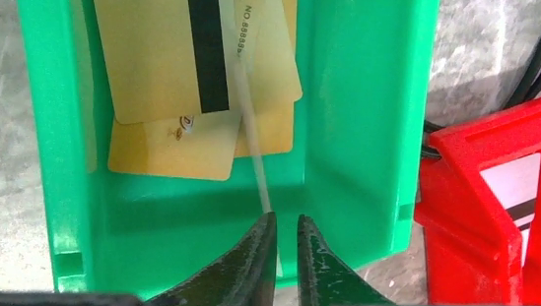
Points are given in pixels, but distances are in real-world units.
Work out how far point (327, 206) is from point (427, 200). Use a full sentence.
Measured in 3D, the distance from point (327, 206) to point (427, 200) is 3.3 inches.

Say the depth of point (427, 200). Use a full sentence.
In this image, the depth of point (427, 200) is roughly 10.0 inches.

Distance of point (164, 285) from the lens? Use a full sentence.
From the viewpoint of this photo, point (164, 285) is 6.9 inches away.

Estimate the camera's range to point (128, 273). Use a full sentence.
Point (128, 273) appears at a camera distance of 7.1 inches.

Judging from the image, how far is point (203, 272) from point (377, 84)? Use a full sentence.
Point (203, 272) and point (377, 84) are 4.0 inches apart.

Of the two, point (203, 272) and point (118, 26), which one is farther back? Use a full sentence.
Measured from the camera, the farther of point (203, 272) and point (118, 26) is point (118, 26).

In this picture, how far from the camera is point (377, 84)? Use a full sentence.
Point (377, 84) is at a depth of 6.3 inches.

